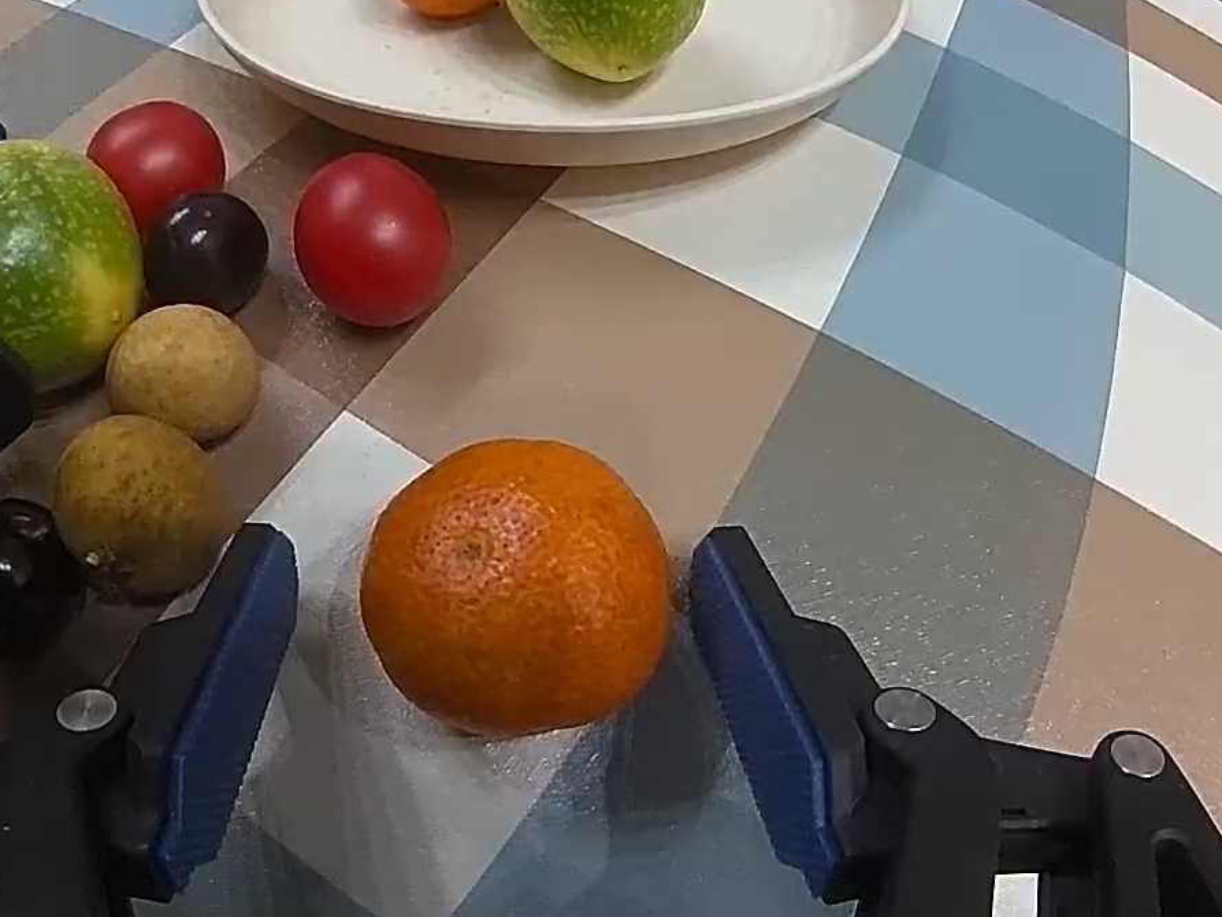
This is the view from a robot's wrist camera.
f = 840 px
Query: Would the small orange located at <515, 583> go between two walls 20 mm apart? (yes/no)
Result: No
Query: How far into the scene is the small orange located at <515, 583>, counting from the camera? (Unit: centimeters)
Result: Roughly 9.4 cm.
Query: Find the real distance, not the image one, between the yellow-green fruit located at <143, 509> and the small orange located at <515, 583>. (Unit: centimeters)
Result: Around 5.5 cm.
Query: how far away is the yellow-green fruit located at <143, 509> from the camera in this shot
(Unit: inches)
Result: Close to 4.4 in.
